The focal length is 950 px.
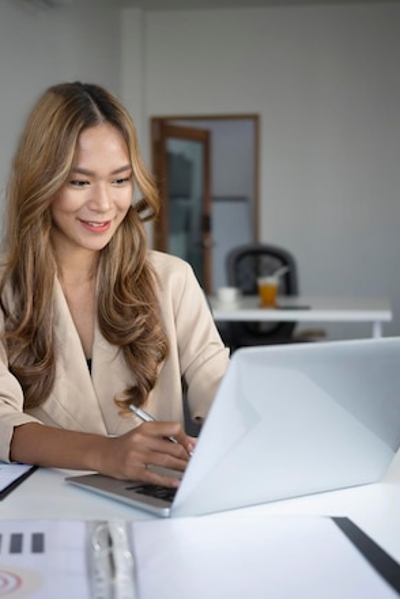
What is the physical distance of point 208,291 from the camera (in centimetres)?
773

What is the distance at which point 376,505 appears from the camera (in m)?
1.05

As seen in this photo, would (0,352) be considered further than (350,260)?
No

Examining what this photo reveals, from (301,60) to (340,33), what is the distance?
0.35 metres

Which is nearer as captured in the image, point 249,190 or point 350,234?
point 350,234

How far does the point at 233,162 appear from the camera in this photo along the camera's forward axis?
370 inches

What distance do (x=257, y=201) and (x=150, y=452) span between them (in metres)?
6.32

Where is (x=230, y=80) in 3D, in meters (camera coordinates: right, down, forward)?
(0.23, -1.66, 7.30)

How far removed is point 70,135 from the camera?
5.15 feet

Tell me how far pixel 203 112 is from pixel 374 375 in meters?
6.54

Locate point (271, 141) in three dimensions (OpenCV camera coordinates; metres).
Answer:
(0.54, -1.20, 7.32)

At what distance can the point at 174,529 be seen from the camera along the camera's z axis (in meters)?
0.92

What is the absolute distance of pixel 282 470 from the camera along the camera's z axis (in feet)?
3.32

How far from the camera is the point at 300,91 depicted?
7254mm

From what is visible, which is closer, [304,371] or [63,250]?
[304,371]

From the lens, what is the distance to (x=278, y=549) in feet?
2.78

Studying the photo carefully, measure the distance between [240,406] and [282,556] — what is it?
0.49ft

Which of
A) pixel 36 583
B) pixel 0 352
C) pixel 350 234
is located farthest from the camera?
pixel 350 234

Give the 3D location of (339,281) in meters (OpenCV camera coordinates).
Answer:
(1.06, -0.13, 7.29)

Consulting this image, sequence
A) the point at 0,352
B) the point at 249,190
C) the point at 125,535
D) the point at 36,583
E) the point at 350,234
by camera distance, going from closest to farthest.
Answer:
1. the point at 36,583
2. the point at 125,535
3. the point at 0,352
4. the point at 350,234
5. the point at 249,190

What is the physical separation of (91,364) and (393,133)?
19.6 ft

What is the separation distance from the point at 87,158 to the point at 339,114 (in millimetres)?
5879

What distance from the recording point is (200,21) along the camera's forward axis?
288 inches
